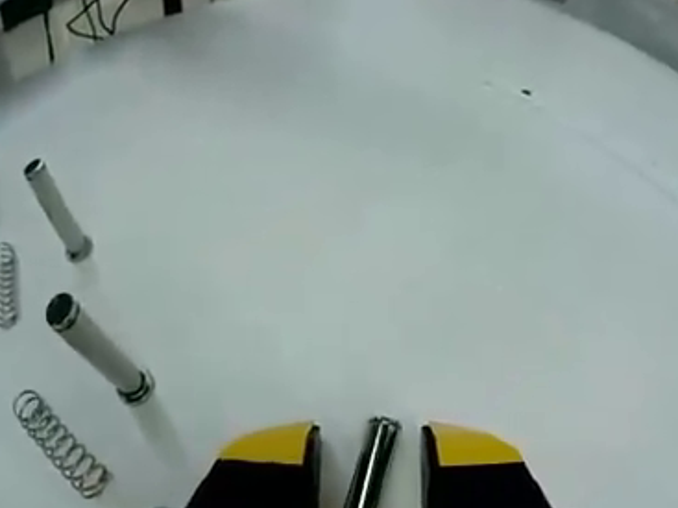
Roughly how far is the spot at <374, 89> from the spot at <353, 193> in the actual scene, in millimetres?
135 mm.
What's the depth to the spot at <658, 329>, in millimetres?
154 mm.
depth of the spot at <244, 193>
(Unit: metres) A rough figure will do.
0.21 m.
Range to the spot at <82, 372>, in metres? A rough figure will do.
0.14 m.
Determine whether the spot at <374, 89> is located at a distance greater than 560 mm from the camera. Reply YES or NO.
NO.
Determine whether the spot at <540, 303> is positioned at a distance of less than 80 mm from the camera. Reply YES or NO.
NO.
